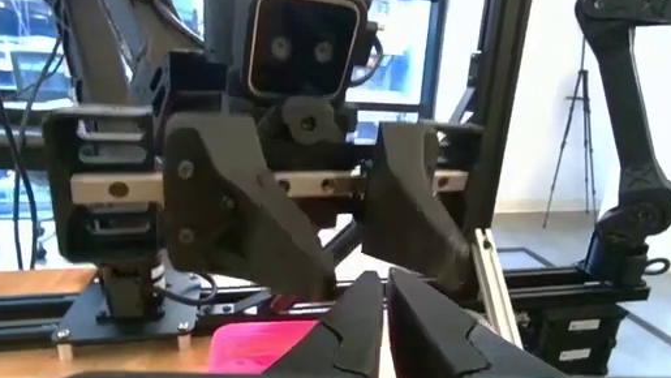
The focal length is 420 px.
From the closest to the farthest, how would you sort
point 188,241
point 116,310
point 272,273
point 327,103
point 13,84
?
point 272,273
point 188,241
point 327,103
point 116,310
point 13,84

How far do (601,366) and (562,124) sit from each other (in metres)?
2.680

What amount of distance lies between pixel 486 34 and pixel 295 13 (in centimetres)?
34.0

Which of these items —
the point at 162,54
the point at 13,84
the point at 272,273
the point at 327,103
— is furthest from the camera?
the point at 13,84

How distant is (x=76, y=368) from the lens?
1.252ft

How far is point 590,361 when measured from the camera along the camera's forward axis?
0.500m

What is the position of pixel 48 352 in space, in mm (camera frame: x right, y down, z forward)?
(-280, 160, 401)

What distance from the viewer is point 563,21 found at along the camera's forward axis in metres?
2.678

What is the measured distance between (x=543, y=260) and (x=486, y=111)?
1.926 m

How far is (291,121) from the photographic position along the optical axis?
0.188 metres

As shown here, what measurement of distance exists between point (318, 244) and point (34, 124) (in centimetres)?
71.2

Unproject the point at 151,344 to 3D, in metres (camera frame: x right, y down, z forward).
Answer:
(-0.187, 0.158, 0.419)

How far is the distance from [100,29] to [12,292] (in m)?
0.318

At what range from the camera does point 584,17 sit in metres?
0.504

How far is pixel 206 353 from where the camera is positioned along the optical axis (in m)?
0.406

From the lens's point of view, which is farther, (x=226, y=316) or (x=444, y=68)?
(x=444, y=68)

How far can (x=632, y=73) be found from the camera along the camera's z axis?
0.490 metres

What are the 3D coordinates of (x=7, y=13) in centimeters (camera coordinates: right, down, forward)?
(-183.2, -97.5, 238.8)

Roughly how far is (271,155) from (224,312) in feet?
0.952

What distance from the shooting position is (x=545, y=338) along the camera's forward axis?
1.591 feet

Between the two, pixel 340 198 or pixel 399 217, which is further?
pixel 340 198

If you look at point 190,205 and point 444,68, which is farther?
point 444,68

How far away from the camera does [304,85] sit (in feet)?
0.651
